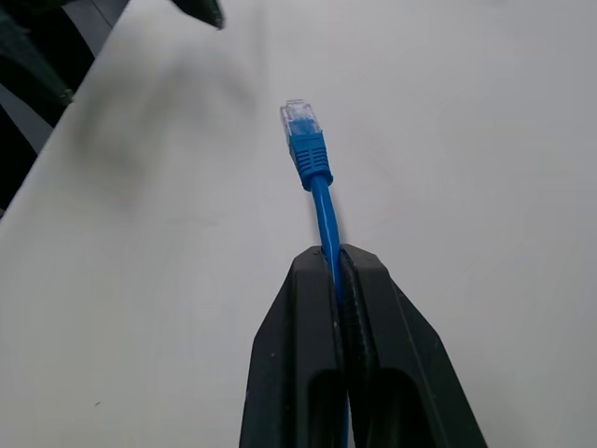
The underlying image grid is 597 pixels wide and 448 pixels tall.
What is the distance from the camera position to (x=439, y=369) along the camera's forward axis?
61 mm

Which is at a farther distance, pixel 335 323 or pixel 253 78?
pixel 253 78

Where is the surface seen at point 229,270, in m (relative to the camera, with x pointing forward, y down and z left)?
(0.154, 0.019, 0.026)

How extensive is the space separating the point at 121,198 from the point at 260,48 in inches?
5.58

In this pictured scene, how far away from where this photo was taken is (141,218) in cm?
17.6

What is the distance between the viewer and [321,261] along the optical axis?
83mm

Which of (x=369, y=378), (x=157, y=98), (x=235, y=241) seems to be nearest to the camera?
(x=369, y=378)

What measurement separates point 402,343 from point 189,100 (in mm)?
204

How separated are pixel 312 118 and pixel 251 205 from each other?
0.175 feet

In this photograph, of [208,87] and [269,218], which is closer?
[269,218]

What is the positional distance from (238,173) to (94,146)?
89mm

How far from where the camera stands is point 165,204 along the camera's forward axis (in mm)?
179

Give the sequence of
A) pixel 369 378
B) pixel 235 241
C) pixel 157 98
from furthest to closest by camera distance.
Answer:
pixel 157 98 → pixel 235 241 → pixel 369 378

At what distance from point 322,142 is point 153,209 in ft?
0.317

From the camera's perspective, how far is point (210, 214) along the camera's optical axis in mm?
173

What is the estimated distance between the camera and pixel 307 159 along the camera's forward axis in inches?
4.65

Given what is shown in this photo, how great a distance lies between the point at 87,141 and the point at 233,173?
3.68 inches

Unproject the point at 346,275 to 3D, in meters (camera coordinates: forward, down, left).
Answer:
(0.079, 0.011, -0.012)

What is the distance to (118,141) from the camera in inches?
8.21

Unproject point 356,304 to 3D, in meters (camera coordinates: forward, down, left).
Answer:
(0.070, 0.015, -0.012)

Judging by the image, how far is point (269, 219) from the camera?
0.166 metres

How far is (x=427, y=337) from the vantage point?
66 mm

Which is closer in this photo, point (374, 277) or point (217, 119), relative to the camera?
point (374, 277)
